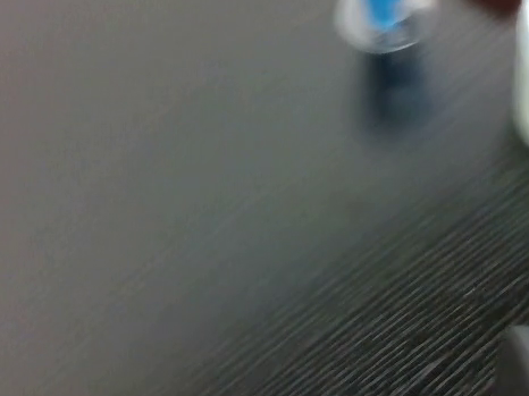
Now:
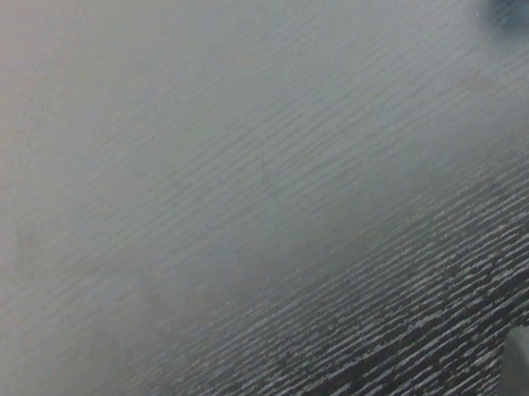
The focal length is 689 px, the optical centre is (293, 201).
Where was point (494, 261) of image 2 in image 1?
[389, 377]
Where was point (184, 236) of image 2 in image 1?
[86, 381]
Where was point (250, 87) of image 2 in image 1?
[142, 221]
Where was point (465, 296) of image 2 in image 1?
out of view
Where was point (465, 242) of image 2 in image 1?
[362, 360]
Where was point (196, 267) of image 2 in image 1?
out of view
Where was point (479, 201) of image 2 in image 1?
[370, 318]
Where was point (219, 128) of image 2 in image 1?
[114, 265]
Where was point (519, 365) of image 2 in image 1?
on the gripper
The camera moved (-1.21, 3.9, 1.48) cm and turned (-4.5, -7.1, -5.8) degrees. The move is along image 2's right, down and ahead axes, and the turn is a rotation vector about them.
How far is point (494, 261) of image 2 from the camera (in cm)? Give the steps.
In image 1: (389, 377)
Lens distortion: small
Corrected for the turn = (389, 377) rotated by (4.5, 7.1, 5.8) degrees = (460, 337)
Disparity in y = 337 - 261 = 76 px
Pixels from centre = 337 - 201 = 136 px
Depth = (focal length × move down - pixels from centre × move ahead) / disparity = (689 × 3.9 - 136 × 1.48) / 76 = (2687.1 - 201.28) / 76 = 2485.82 / 76 = 32.7 cm
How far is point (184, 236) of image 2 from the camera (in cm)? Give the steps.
In image 1: (86, 381)
Lens distortion: small
Corrected for the turn = (86, 381) rotated by (4.5, 7.1, 5.8) degrees = (165, 303)
Disparity in y = 303 - 236 = 67 px
Pixels from centre = 303 - 201 = 102 px
Depth = (focal length × move down - pixels from centre × move ahead) / disparity = (689 × 3.9 - 102 × 1.48) / 67 = (2687.1 - 150.96) / 67 = 2536.14 / 67 = 37.9 cm
